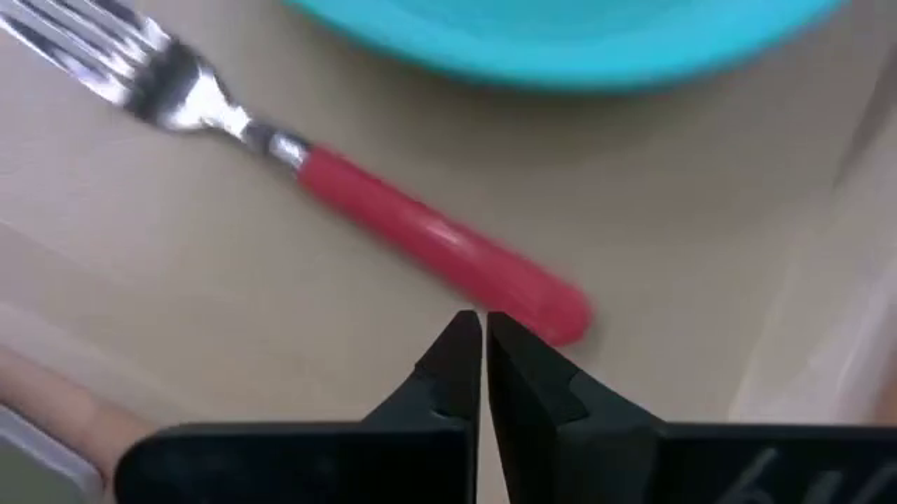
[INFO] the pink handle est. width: 0.6 inches
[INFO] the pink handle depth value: 5.5 inches
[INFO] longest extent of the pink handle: 4.0 inches
